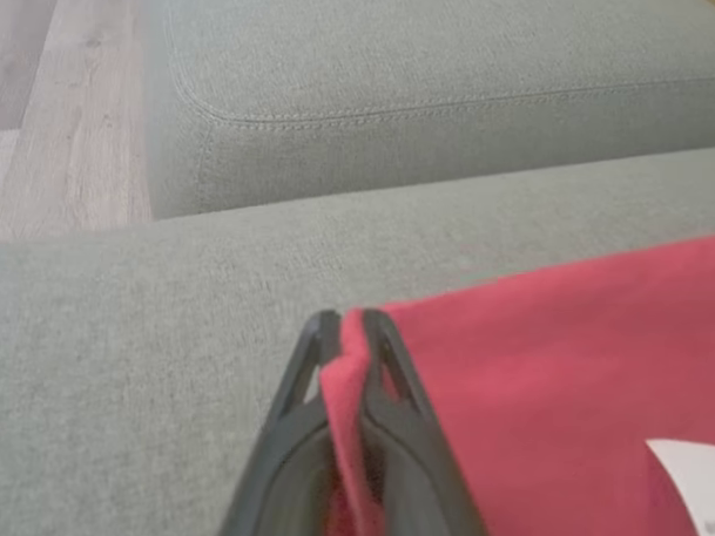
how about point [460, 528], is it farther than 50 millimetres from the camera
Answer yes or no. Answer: Yes.
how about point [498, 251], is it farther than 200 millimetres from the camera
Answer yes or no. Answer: Yes.
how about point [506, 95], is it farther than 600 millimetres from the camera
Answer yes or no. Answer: No.
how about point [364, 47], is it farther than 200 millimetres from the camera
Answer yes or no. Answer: Yes.
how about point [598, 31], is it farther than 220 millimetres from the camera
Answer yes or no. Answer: Yes.
